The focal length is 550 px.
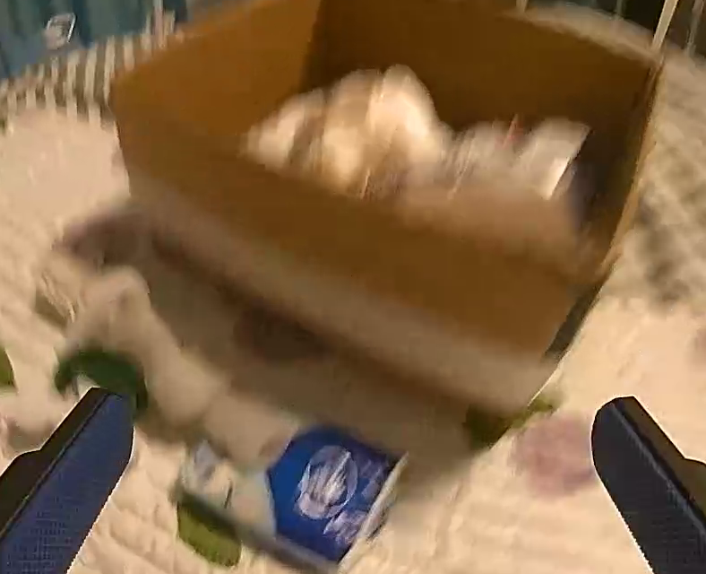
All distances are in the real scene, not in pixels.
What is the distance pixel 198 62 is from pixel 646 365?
0.273m

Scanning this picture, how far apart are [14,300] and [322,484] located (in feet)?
0.621

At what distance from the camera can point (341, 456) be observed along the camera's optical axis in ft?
0.659

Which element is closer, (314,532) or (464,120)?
(314,532)

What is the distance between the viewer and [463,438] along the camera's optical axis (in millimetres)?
234

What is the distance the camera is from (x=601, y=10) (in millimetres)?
1970

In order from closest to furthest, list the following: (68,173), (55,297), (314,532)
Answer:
(314,532) → (55,297) → (68,173)

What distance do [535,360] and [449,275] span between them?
4.6 cm

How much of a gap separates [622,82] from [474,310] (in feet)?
0.591

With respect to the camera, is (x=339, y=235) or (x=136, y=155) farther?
(x=136, y=155)

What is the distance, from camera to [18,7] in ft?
5.173

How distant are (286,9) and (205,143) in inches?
6.01

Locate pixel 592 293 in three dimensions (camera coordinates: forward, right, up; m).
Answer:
(0.158, 0.073, -0.003)

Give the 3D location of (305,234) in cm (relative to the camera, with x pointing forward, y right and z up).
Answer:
(19.7, -1.7, 1.9)

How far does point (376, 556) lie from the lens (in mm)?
193

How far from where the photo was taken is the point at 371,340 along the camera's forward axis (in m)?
0.224

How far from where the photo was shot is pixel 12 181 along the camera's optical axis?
310 mm

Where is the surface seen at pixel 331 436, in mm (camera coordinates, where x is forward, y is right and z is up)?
(209, -8, -58)

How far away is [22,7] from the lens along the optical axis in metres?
1.585

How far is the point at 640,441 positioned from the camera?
8.6 cm

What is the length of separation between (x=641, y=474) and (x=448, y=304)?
0.353 ft

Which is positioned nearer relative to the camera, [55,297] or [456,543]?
[456,543]

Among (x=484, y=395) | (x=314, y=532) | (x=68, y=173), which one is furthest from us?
(x=68, y=173)
